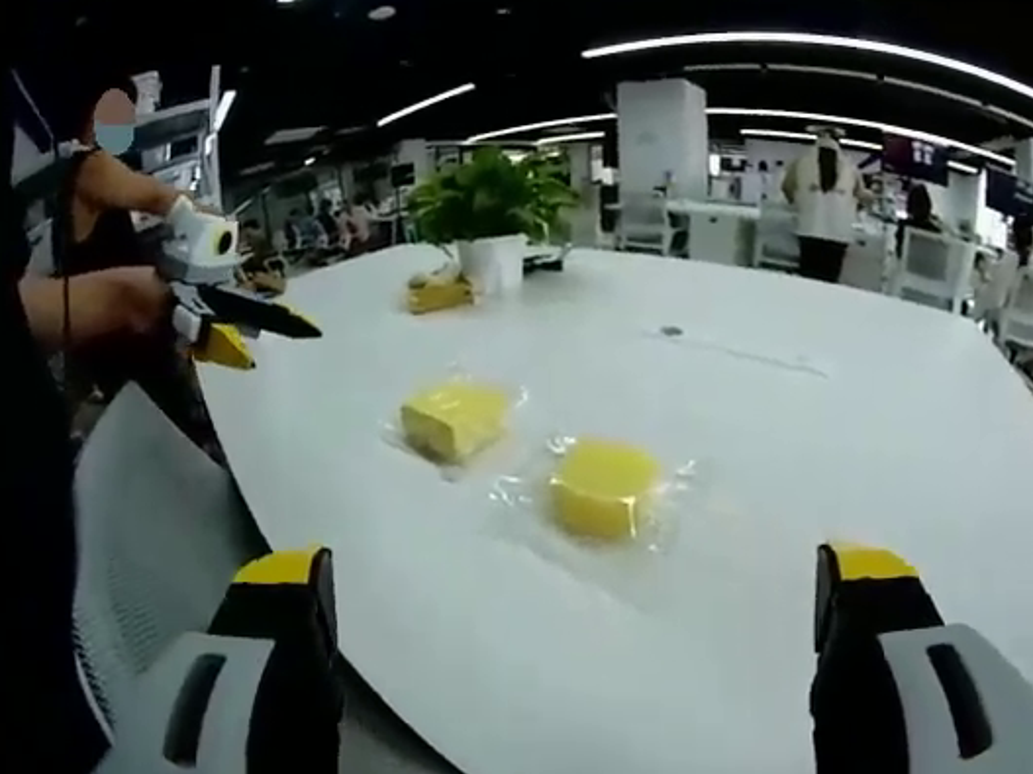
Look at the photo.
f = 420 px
At a constant speed, which of the plant or the round yellow silicone block at (x=602, y=484) would the camera reach sooner if heading straight for it?
The round yellow silicone block
Rejecting the object shown higher in the frame, which of the round yellow silicone block at (x=602, y=484) or the plant would be chosen?
The round yellow silicone block
